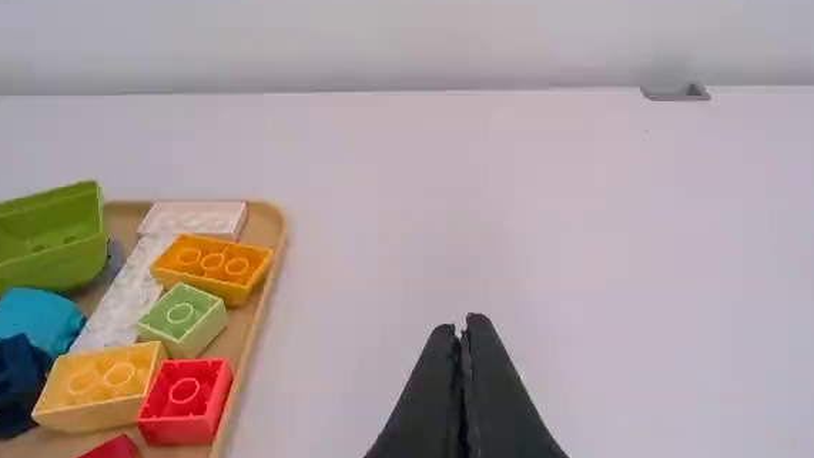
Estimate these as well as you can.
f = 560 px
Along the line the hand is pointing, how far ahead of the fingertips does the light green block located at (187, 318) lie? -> 155 millimetres
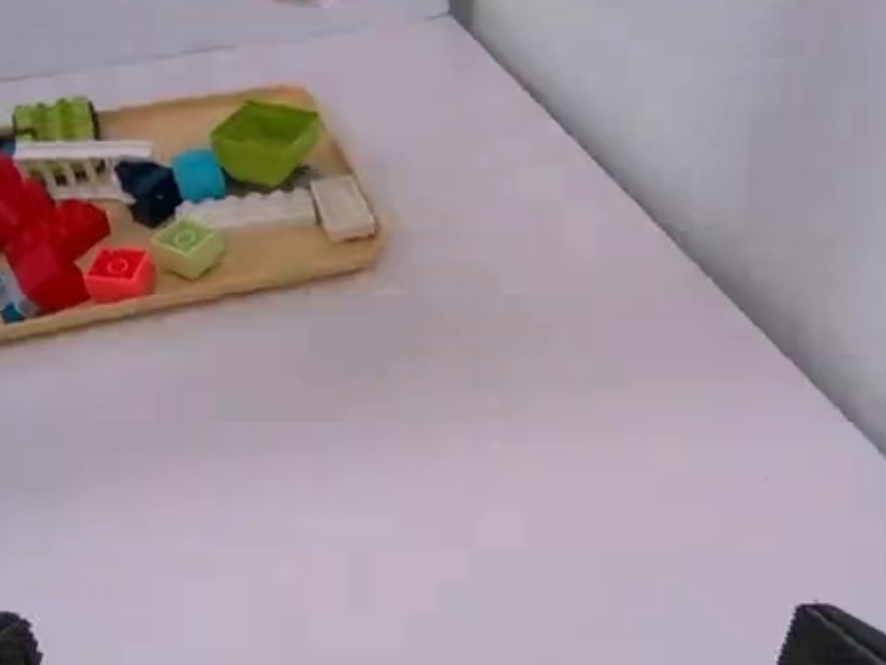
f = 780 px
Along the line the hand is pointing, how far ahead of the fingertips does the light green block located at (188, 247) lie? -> 413 millimetres
